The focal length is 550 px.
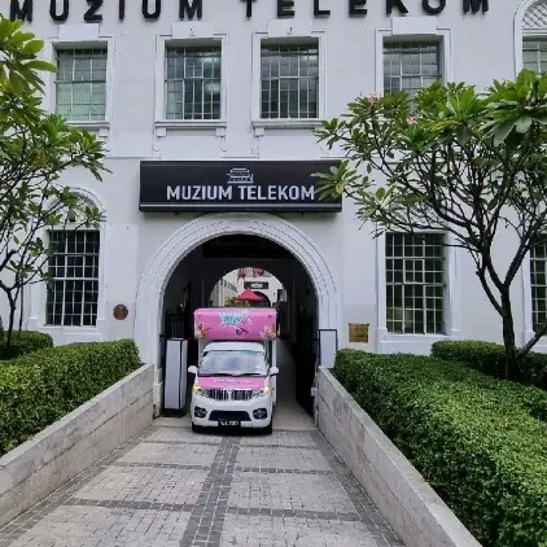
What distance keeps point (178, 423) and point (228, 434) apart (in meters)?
1.52

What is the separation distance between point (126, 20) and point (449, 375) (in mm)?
11022

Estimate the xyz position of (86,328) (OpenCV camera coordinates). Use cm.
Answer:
(-437, 128, 1245)

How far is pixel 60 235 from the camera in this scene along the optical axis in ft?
42.2

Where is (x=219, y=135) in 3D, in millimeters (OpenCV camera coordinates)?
(-1287, -3264, 12852)

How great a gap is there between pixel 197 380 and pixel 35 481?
583 centimetres

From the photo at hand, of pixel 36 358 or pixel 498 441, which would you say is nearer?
pixel 498 441

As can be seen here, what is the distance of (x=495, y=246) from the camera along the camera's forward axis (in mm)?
12514

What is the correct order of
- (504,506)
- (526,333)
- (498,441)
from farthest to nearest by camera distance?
(526,333) → (498,441) → (504,506)

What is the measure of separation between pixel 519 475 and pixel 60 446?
5.12 m

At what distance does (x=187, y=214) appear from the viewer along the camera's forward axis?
12.8m

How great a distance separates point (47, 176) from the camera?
8600 mm

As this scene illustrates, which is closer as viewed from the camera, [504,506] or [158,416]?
[504,506]

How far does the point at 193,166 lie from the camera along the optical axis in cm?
1261

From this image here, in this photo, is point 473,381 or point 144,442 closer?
point 473,381

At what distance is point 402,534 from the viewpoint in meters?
5.46

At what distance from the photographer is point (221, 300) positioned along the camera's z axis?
129 feet

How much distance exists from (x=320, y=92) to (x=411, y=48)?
2.46 meters

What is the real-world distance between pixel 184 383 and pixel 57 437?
21.5ft

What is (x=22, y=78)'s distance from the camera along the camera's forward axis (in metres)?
4.37

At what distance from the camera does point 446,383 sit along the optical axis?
23.0 ft

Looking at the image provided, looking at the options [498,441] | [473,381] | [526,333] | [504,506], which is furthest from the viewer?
[526,333]

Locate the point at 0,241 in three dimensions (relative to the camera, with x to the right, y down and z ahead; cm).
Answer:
(-502, -58, 969)
